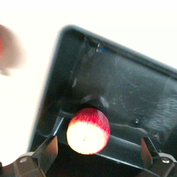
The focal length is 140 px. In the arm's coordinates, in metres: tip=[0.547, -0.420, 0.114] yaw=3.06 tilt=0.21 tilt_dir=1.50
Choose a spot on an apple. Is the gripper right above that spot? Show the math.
Apple: at (89, 130)
Where the gripper would land: (102, 103)
Offset right in the picture ~ -0.020 m
Offset up in the picture ~ -0.018 m
Picture right, in the arm's axes = (cos(yaw), sin(yaw)) = (cos(3.06), sin(3.06)) = (-0.997, 0.082)
Picture up, in the arm's axes = (-sin(yaw), cos(yaw)) = (-0.082, -0.997)
Move = offset right * picture right + offset up * picture up = -0.020 * (-0.997, 0.082) + (-0.018) * (-0.082, -0.997) = (0.021, 0.016) m
New position = tip + move = (0.547, -0.420) + (0.021, 0.016) = (0.568, -0.404) m
Length of the move = sqrt(0.021**2 + 0.016**2) = 0.026 m
Lined up (within 0.02 m)? 0.026 >= 0.02, so no
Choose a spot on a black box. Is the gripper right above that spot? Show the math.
Black box: at (136, 92)
Where the gripper would land: (102, 103)
Offset right in the picture ~ 0.065 m
Offset up in the picture ~ 0.022 m
Picture right, in the arm's axes = (cos(yaw), sin(yaw)) = (cos(3.06), sin(3.06)) = (-0.997, 0.082)
Picture up, in the arm's axes = (-sin(yaw), cos(yaw)) = (-0.082, -0.997)
Move = offset right * picture right + offset up * picture up = 0.065 * (-0.997, 0.082) + 0.022 * (-0.082, -0.997) = (-0.067, -0.017) m
New position = tip + move = (0.547, -0.420) + (-0.067, -0.017) = (0.480, -0.437) m
Length of the move = sqrt((-0.067)**2 + (-0.017)**2) = 0.069 m
Lined up (within 0.02 m)? 0.069 >= 0.02, so no
